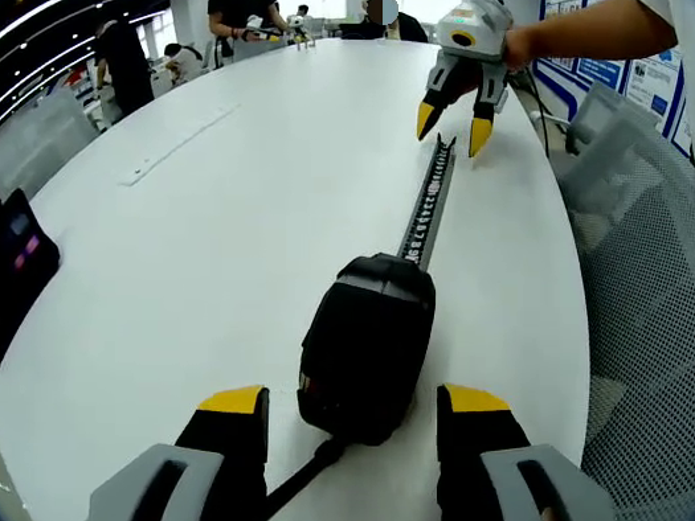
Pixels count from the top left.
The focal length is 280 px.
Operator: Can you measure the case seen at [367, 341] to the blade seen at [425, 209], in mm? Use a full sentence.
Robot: Going straight from the case seen at [367, 341] to the blade seen at [425, 209] covers 181 mm.
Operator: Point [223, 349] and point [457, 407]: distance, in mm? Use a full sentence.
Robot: Point [223, 349] and point [457, 407] are 156 mm apart.
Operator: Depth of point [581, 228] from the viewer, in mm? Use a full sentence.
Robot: From the lens, point [581, 228] is about 243 mm away.
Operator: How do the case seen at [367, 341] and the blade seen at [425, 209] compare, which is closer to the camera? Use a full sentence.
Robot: Comparing the case seen at [367, 341] and the blade seen at [425, 209], the smaller distance from the camera belongs to the case.
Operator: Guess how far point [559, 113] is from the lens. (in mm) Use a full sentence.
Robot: The camera's distance to point [559, 113] comes out to 2075 mm.
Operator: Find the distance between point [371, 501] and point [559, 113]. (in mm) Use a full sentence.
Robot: The distance from point [371, 501] to point [559, 113] is 3462 mm.
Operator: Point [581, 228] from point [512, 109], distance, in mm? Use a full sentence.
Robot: Point [512, 109] lies at a distance from point [581, 228] of about 414 mm.
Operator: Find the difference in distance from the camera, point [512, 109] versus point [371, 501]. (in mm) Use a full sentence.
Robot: Taking point [371, 501] as the reference, point [512, 109] is farther away by 384 mm.
